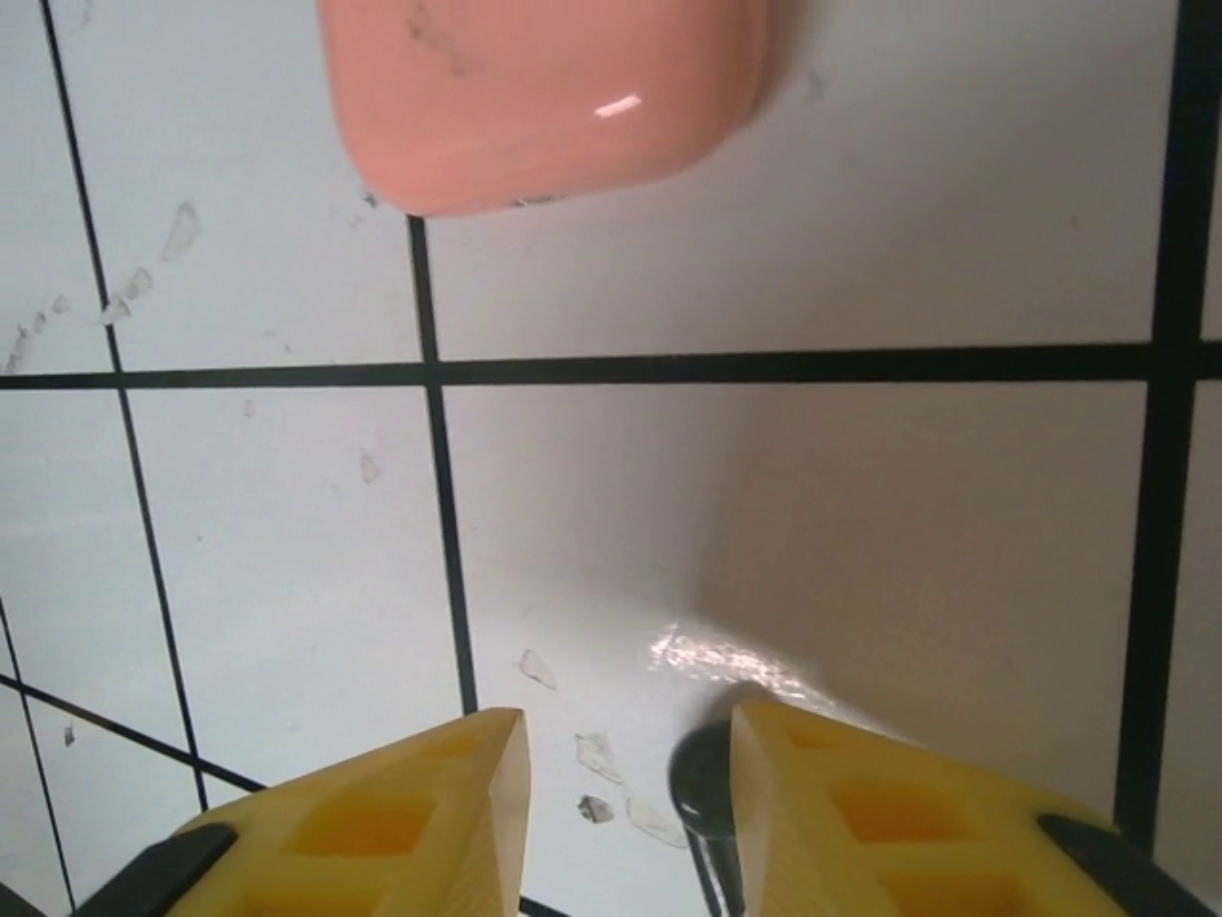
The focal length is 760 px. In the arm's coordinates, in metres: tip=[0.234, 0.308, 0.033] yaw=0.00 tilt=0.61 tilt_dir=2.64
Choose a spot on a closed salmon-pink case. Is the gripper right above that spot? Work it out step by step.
Closed salmon-pink case: at (545, 86)
Going straight down, the gripper lands at: (701, 677)
Error right in the picture ~ -0.008 m
Error up in the picture ~ 0.077 m
Picture right, in the arm's axes = (cos(yaw), sin(yaw)) = (cos(0.00), sin(0.00)) = (1.000, 0.000)
Picture up, in the arm's axes = (-sin(yaw), cos(yaw)) = (0.000, 1.000)
Move = error right * picture right + error up * picture up = -0.008 * (1.000, 0.000) + 0.077 * (0.000, 1.000) = (-0.008, 0.077) m
Goal = tip + move = (0.234, 0.308) + (-0.008, 0.077) = (0.226, 0.385) m
Length of the move = sqrt((-0.008)**2 + 0.077**2) = 0.077 m
Lined up (within 0.02 m)? 0.077 >= 0.02, so no
